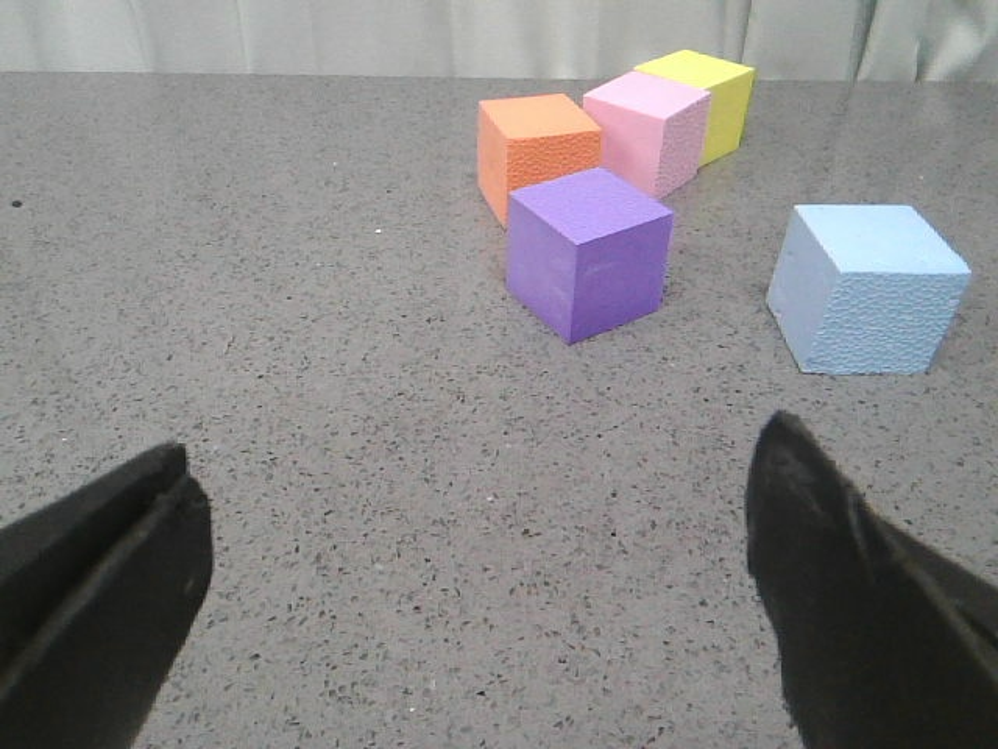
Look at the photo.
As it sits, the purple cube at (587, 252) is 60 millimetres tall.
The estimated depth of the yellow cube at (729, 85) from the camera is 525 millimetres.
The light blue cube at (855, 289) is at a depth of 340 millimetres.
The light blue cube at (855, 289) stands 60 millimetres high.
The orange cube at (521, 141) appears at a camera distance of 439 millimetres.
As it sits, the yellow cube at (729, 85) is 60 millimetres tall.
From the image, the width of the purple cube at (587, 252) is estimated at 82 millimetres.
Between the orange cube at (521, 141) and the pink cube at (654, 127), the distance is 92 millimetres.
